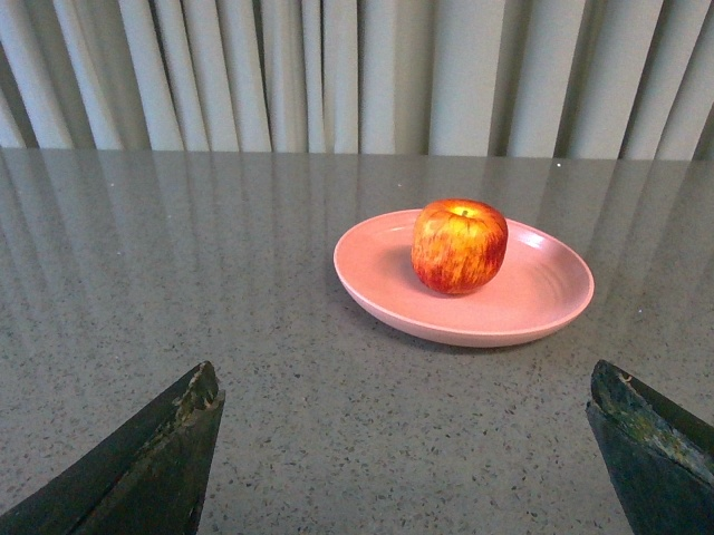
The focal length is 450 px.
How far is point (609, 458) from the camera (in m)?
0.091
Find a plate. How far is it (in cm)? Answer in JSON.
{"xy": [541, 289], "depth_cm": 34.9}
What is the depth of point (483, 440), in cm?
22.9
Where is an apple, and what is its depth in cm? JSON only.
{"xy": [460, 242], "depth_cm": 30.3}
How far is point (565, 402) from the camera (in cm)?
25.3
